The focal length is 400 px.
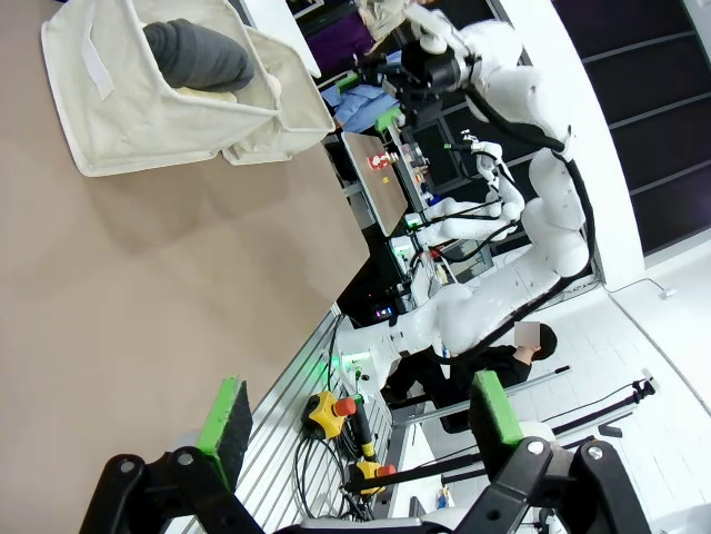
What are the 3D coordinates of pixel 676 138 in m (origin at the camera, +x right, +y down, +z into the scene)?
(3.435, -1.442, 3.144)

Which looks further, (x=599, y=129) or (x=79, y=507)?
(x=599, y=129)

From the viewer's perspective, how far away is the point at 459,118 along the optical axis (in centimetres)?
388.8

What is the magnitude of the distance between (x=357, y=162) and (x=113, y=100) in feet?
5.74

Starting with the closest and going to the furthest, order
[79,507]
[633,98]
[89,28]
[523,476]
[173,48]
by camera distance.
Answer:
[523,476]
[79,507]
[89,28]
[173,48]
[633,98]

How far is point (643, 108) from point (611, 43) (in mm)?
747

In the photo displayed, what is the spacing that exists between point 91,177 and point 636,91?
458.0 cm

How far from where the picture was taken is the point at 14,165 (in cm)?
25.9

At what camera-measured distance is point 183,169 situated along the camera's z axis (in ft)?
1.66

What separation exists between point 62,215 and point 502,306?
855 mm

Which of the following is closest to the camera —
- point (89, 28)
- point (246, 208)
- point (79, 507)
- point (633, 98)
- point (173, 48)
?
point (79, 507)

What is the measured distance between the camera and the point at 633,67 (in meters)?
3.05

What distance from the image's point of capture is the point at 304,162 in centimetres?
95.1

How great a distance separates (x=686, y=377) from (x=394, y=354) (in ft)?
8.04

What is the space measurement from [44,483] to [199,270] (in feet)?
1.03

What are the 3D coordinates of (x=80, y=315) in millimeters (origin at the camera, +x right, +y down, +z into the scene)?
(-241, 37, 295)

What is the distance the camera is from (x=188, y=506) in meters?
0.09

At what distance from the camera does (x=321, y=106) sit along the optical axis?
2.735 ft

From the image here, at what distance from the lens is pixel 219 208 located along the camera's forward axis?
560 mm

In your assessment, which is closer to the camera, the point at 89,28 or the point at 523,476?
the point at 523,476

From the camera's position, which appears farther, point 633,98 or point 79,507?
point 633,98

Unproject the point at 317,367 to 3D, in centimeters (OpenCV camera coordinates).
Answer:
(-9.2, 22.8, 95.7)

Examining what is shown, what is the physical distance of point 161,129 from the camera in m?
0.35
